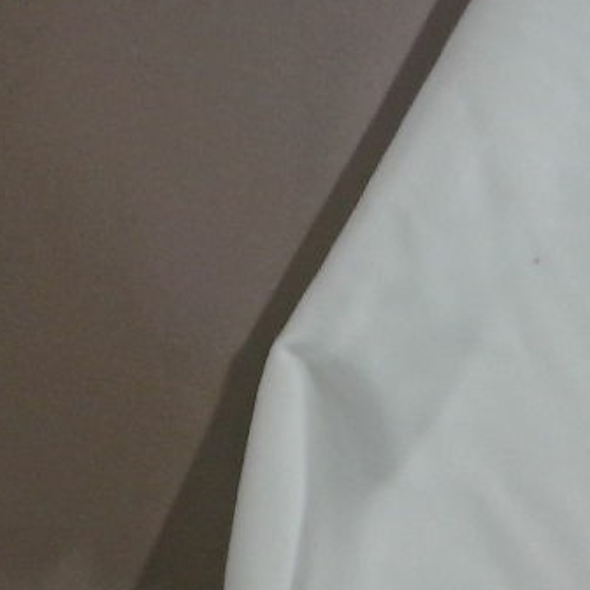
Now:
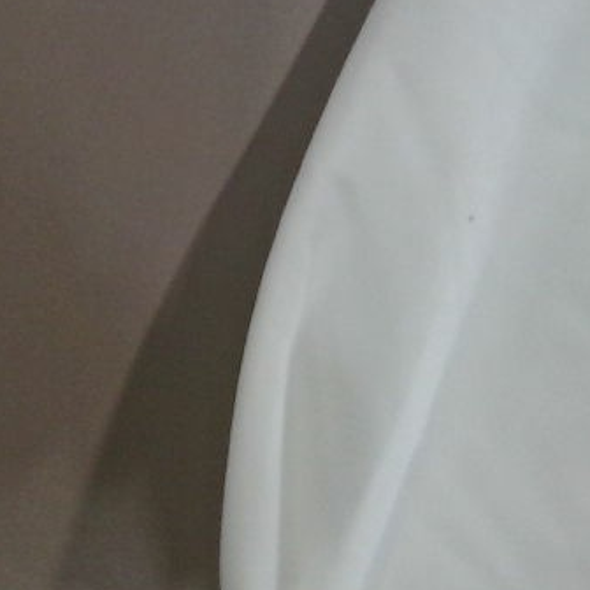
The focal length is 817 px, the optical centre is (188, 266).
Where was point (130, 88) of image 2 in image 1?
[204, 144]
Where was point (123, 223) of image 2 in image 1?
[192, 289]
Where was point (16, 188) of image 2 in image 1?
[80, 249]
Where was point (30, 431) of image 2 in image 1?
[87, 510]
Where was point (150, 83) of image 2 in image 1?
[225, 139]
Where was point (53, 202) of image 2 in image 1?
[119, 265]
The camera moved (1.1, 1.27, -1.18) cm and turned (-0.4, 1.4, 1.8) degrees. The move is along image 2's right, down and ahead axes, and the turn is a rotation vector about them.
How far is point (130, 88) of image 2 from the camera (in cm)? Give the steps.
Match in image 1: (204, 144)
Lens distortion: small
Without the rotation = (204, 144) rotated by (0.4, -1.4, -1.8) degrees = (180, 138)
Disparity in x = 180 − 130 = 50 px
Pixels from centre = 180 − 188 = -8 px
Depth = (focal length × move right − pixels from centre × move ahead) ÷ disparity = (817 × 1.1 − (-8) × (-1.18)) ÷ 50 = (898.7 − 9.44) ÷ 50 = 889.26 ÷ 50 = 17.8 cm
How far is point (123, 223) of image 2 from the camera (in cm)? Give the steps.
Match in image 1: (192, 289)
Lens distortion: small
Without the rotation = (192, 289) rotated by (0.4, -1.4, -1.8) degrees = (173, 283)
Disparity in y = 283 − 223 = 60 px
Pixels from centre = 283 − 266 = 17 px
Depth = (focal length × move down − pixels from centre × move ahead) ÷ disparity = (817 × 1.27 − 17 × (-1.18)) ÷ 60 = (1037.59 − (-20.06)) ÷ 60 = 1057.65 ÷ 60 = 17.6 cm
